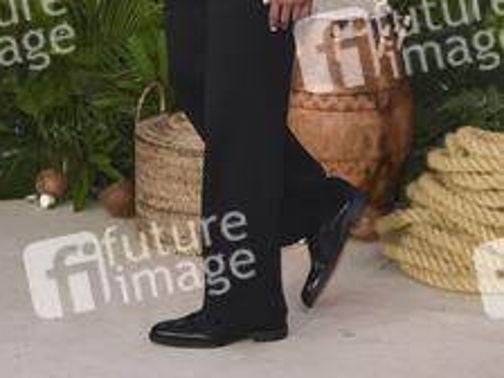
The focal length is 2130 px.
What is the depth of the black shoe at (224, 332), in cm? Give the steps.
Edges: (150, 328), (287, 327)
Actual size across the view ≈ 32.4 cm
Size in the image = √((287 − 150)² + (328 − 327)²) = 137 px
Depth = focal length × actual size ÷ size in the image = 2130 × 32.4 ÷ 137 = 503.7 cm
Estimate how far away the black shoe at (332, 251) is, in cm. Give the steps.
Edges: (356, 187), (302, 301)
Actual size across the view ≈ 31.1 cm
Size in the image = √((356 − 302)² + (301 − 187)²) = 126 px
Depth = focal length × actual size ÷ size in the image = 2130 × 31.1 ÷ 126 = 525.7 cm
